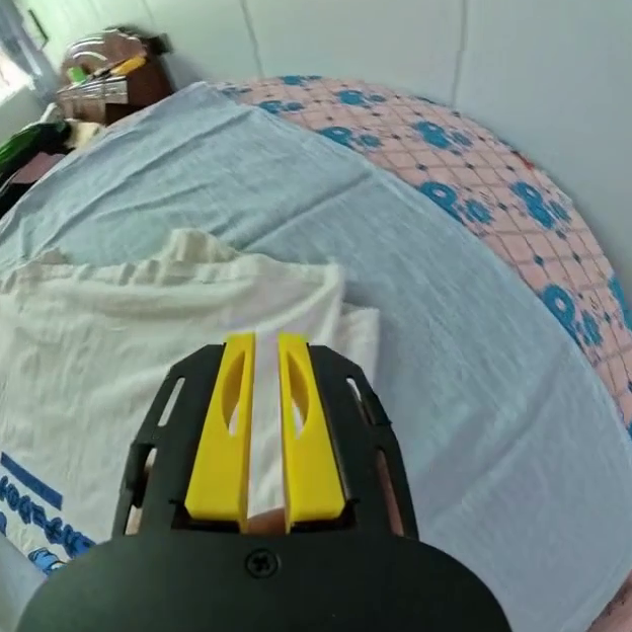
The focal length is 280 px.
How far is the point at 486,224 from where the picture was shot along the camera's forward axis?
1.043 feet

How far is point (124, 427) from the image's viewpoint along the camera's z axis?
0.205 m

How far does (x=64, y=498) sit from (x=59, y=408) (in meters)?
0.100

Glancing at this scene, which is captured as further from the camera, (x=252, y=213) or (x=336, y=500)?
(x=252, y=213)

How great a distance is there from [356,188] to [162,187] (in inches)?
11.28

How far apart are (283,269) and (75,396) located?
0.259 m

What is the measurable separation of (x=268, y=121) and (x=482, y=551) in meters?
0.640

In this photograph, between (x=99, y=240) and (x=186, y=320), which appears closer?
(x=186, y=320)

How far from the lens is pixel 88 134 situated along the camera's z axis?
1.089 m

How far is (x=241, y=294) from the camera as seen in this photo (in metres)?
0.256

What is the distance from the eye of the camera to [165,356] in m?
0.236

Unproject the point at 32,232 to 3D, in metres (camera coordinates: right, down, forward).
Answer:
(-0.565, -0.197, 0.378)

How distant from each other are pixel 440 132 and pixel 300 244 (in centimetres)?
36.6

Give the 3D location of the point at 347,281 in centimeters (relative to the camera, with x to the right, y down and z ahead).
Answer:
(3.1, -3.4, 27.6)

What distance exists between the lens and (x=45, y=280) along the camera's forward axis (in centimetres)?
29.6

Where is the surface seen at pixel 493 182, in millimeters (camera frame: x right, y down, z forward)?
(269, -201, 360)

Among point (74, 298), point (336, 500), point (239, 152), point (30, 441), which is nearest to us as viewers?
point (336, 500)

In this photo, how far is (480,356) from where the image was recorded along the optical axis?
9.37 inches

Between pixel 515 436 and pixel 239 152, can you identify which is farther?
pixel 239 152

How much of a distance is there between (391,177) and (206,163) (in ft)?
0.906

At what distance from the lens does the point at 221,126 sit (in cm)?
44.6

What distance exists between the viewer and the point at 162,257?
28.9cm

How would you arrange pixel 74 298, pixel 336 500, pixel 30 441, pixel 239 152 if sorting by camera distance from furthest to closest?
pixel 239 152 > pixel 74 298 > pixel 30 441 > pixel 336 500
